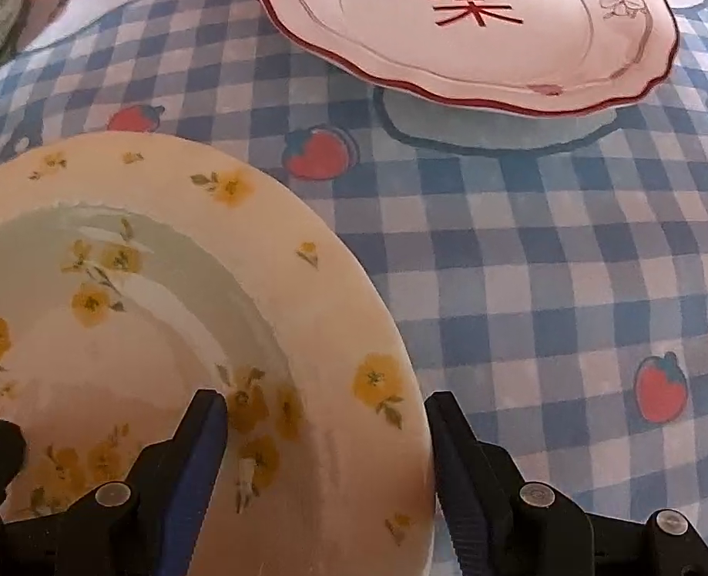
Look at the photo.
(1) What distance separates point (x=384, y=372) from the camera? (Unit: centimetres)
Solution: 10.3 cm.
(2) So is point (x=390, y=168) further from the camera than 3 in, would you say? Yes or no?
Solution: Yes.
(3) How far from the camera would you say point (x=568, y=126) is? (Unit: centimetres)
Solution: 16.3 cm.
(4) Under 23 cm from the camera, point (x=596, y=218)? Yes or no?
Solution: Yes.
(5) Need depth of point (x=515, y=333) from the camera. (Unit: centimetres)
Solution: 13.9 cm.
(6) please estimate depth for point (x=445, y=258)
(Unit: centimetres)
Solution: 14.7 cm.
